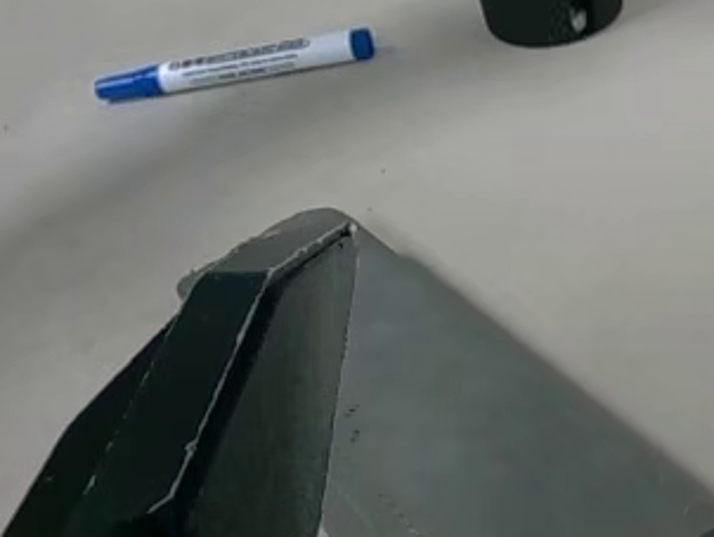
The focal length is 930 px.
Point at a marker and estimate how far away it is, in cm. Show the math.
Position in the image: (334, 48)
Opposite edges: (95, 91), (372, 42)
Size in pixels = √((372 - 95)² + (91 - 42)²) = 281 px
Actual size ≈ 11.7 cm
Depth = focal length · actual size / size in pixels = 930 · 11.7 / 281 = 38.7 cm
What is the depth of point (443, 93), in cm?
34.0
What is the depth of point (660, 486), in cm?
16.0
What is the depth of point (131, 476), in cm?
6.1
